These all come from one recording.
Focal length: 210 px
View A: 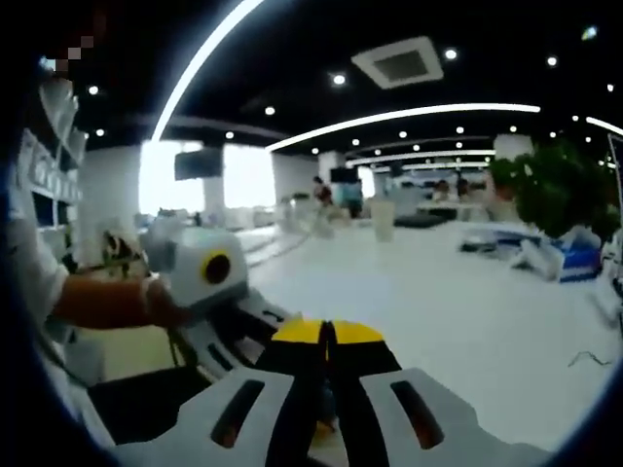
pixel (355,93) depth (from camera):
3.20 metres
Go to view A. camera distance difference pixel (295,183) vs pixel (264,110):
2.17 metres
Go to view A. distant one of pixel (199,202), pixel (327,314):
pixel (199,202)
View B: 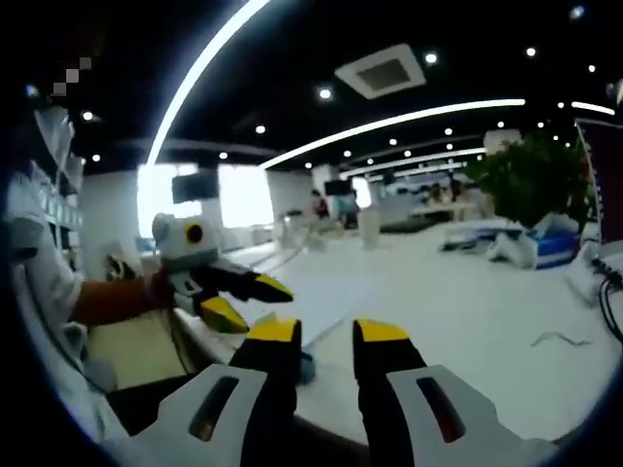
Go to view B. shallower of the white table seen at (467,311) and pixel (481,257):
the white table seen at (467,311)
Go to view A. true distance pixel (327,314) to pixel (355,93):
3.95 metres
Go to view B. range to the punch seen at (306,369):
0.15 metres
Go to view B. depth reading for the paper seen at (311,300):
0.35 metres
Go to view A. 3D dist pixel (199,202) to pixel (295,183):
2.80 metres
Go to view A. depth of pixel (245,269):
0.16 metres
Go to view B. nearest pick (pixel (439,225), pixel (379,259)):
pixel (379,259)
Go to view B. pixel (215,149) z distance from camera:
3.90 metres
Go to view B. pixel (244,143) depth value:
4.40 metres
